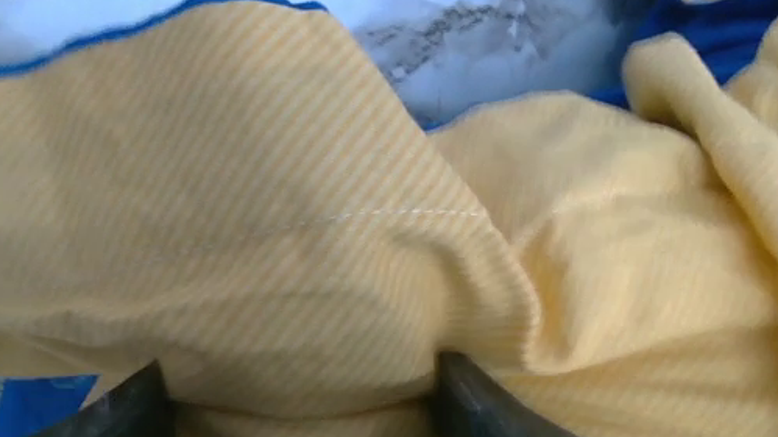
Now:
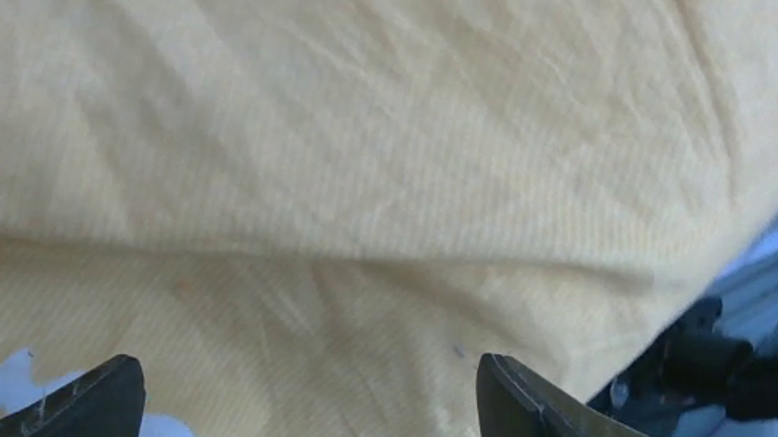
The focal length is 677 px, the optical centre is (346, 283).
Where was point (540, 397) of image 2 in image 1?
on the gripper
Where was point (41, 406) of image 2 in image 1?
on the gripper
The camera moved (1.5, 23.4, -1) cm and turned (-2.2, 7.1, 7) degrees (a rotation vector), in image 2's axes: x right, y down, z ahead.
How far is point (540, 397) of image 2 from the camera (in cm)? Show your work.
Same point in image 1: it moves with the camera, so can't triangulate
Depth by eye ≈ 11.5 cm
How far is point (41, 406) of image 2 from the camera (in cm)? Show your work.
Same point in image 1: it moves with the camera, so can't triangulate
Depth by eye ≈ 10.8 cm
